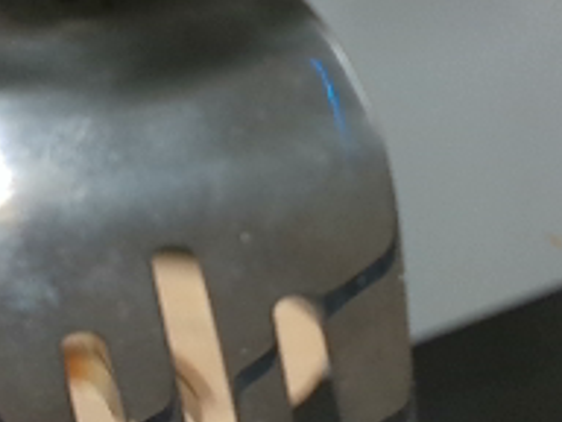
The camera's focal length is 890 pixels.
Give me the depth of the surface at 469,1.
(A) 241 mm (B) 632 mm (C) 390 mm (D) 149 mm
A
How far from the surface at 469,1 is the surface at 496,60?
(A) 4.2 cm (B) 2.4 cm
B
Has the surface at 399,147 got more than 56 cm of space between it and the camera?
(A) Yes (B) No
B
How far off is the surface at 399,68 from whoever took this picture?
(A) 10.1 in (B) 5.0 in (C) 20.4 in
A
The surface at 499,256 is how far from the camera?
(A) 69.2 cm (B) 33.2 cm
B
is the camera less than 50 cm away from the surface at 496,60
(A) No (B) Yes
B
